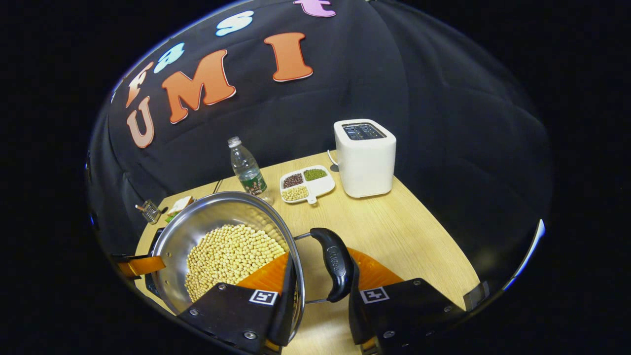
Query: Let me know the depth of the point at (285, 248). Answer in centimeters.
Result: 17.4 cm.
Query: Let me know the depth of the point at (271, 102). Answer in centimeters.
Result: 53.3 cm.
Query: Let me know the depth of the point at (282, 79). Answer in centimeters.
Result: 48.3 cm.
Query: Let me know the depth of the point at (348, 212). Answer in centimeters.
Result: 35.8 cm.
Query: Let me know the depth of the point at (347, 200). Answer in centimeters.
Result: 39.0 cm.
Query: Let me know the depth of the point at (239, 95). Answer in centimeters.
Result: 47.6 cm.
